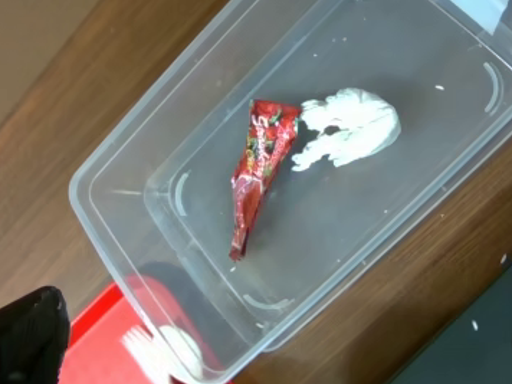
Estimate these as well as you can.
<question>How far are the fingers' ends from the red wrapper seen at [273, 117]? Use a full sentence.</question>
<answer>The red wrapper seen at [273, 117] is located 29.7 cm from the end effector's fingertips.</answer>
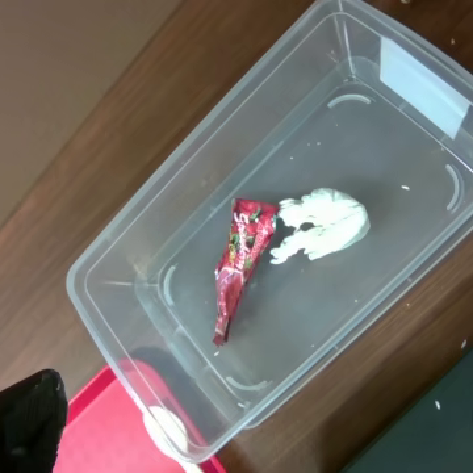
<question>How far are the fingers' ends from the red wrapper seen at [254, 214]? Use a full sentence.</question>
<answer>The red wrapper seen at [254, 214] is located 29.6 cm from the end effector's fingertips.</answer>
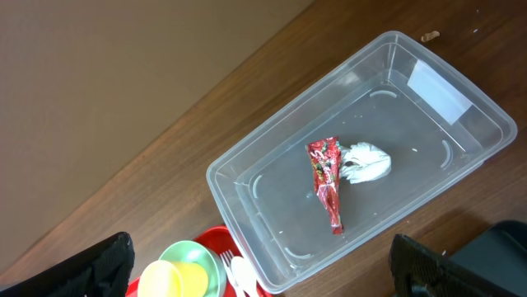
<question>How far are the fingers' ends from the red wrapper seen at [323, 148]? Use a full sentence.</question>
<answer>The red wrapper seen at [323, 148] is located 30.8 cm from the end effector's fingertips.</answer>
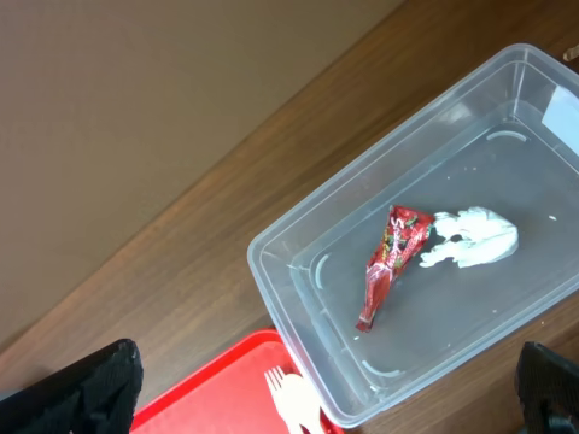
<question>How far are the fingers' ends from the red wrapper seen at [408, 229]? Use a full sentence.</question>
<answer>The red wrapper seen at [408, 229] is located 32.1 cm from the end effector's fingertips.</answer>
